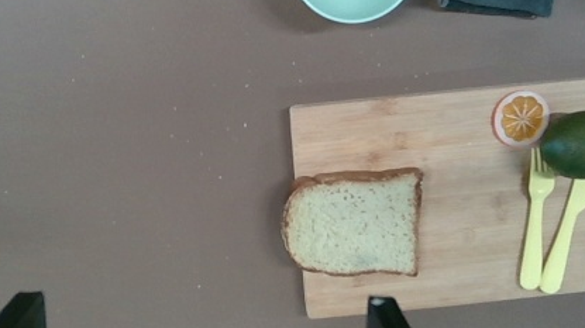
Need the left-right offset of the wooden cutting board seen at column 436, row 133 wrt the fingertips. Answer in centimeters.
Answer:
right 20.8
Does the TCP fall short of the wooden cutting board seen at column 436, row 133 after 17 cm along its heading? Write 1 for yes and 0 for no.
Answer:
1
Operator check: the speckled light-brown bread slice seen at column 351, row 221 left or right of TCP?
Answer:
right
Is the speckled light-brown bread slice seen at column 351, row 221 beyond where the jaws end up after a 79 cm advance along their pointing direction? Write 1 for yes and 0 for no.
Answer:
0
